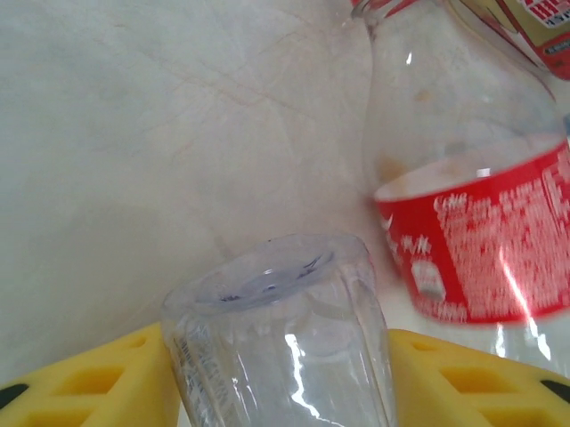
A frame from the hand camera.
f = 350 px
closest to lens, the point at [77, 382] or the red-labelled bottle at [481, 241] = The point at [77, 382]
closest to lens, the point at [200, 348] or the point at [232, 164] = The point at [200, 348]
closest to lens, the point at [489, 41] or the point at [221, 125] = The point at [221, 125]
